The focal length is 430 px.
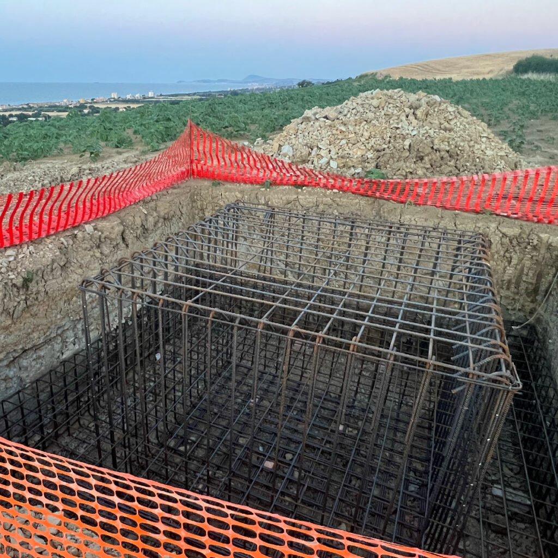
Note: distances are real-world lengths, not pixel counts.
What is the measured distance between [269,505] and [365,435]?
162cm

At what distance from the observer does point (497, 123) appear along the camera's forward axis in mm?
22406

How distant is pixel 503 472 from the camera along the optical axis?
5.42 meters

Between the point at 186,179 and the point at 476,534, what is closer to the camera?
the point at 476,534

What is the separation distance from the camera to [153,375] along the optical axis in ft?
17.9

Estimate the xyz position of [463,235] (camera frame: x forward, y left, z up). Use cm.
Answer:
(602, -260, 62)

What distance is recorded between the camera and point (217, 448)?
479 centimetres

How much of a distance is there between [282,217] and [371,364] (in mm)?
3291

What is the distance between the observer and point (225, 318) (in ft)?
24.8

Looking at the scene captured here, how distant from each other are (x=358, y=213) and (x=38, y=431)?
649 cm

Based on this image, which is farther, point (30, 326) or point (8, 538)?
point (30, 326)

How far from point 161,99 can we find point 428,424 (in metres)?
59.6

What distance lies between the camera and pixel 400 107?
12609mm

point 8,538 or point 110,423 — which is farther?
point 110,423

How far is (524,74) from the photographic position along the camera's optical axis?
52000mm

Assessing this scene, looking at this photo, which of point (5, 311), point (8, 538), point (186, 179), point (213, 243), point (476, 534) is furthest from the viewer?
point (186, 179)

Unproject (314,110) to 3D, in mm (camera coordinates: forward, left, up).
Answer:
(13797, -1153, 5447)

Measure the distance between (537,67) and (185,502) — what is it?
64410mm

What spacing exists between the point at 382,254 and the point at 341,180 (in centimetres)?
366

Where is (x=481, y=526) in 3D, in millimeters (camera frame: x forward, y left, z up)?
(4215, -1997, -2438)

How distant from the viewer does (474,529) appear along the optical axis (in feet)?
15.3

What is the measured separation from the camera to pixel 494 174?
8.30 meters

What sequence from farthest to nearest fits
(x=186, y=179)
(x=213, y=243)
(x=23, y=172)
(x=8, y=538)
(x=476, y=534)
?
1. (x=23, y=172)
2. (x=186, y=179)
3. (x=213, y=243)
4. (x=476, y=534)
5. (x=8, y=538)
